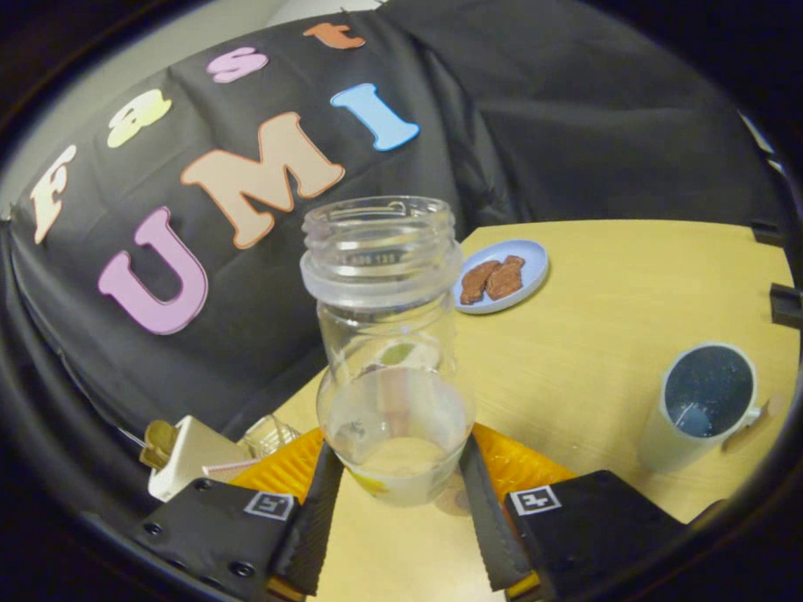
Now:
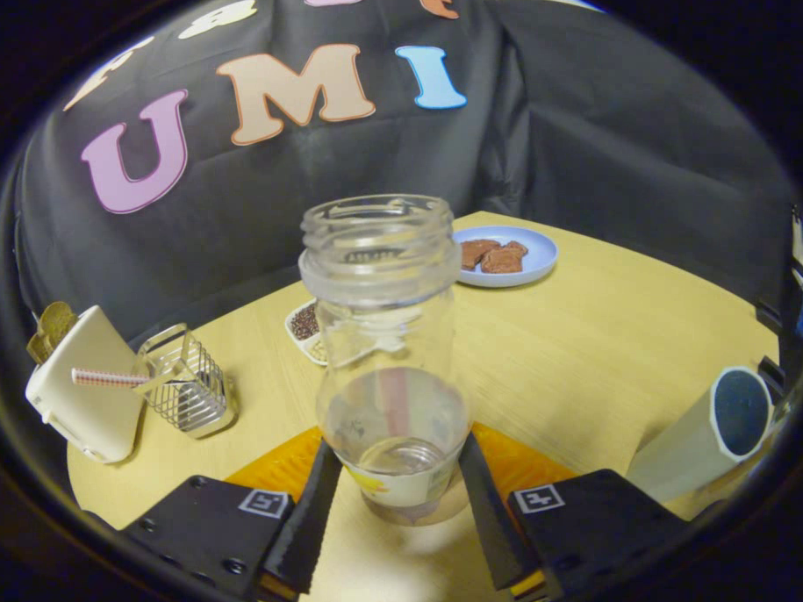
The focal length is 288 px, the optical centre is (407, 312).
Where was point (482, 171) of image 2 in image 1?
[464, 188]
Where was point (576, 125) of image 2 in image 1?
[521, 111]
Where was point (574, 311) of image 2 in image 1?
[574, 309]
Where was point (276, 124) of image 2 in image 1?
[266, 217]
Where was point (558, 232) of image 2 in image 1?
[549, 226]
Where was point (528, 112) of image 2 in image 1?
[479, 113]
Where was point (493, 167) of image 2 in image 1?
[472, 179]
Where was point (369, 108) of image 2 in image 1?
[339, 170]
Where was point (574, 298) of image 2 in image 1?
[573, 297]
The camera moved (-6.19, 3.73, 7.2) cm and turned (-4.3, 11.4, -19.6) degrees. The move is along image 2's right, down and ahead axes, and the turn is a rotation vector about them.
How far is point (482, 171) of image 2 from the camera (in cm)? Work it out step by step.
Same point in image 1: (464, 188)
Lens distortion: too large to triangulate
Depth ≈ 73.6 cm
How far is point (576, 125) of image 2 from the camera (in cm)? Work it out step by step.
Same point in image 1: (521, 111)
Lens distortion: too large to triangulate
Depth ≈ 56.9 cm
